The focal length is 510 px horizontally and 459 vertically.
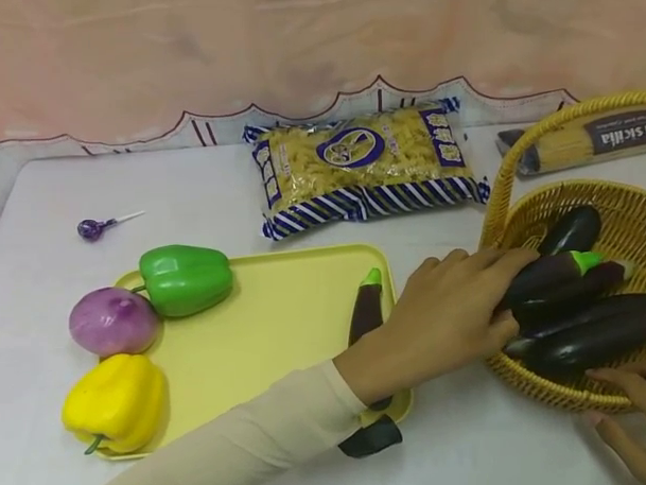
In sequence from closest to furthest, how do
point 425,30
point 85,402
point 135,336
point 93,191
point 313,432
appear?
point 313,432, point 85,402, point 135,336, point 425,30, point 93,191

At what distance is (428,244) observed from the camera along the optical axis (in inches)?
23.32

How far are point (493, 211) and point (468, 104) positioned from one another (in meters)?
0.28

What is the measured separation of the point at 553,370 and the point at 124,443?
38.4cm

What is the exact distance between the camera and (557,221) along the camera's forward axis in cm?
53.9

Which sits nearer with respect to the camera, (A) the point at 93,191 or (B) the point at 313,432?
(B) the point at 313,432

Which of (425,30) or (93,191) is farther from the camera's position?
(93,191)

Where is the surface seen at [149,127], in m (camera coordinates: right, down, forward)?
(-0.218, -0.159, 0.660)

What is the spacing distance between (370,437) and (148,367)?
0.739ft

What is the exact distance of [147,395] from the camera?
1.480 ft

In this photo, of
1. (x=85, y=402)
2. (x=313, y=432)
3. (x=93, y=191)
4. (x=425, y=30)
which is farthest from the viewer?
(x=93, y=191)

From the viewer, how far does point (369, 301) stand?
517 millimetres

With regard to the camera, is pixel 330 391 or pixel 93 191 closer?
pixel 330 391

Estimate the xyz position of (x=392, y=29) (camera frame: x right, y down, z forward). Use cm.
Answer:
(7.6, -25.3, 55.5)

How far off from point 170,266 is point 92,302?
0.08 metres

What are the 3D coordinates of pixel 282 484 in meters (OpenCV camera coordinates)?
(-0.036, 0.236, 0.442)

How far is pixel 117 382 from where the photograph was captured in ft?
1.44

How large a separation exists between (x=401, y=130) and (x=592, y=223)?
23.7 centimetres

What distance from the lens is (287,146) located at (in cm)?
61.4

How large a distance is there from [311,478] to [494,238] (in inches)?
11.42

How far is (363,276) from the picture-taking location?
54.0 centimetres

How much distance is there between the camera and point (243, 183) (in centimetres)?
66.6

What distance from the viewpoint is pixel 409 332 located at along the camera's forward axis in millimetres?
338
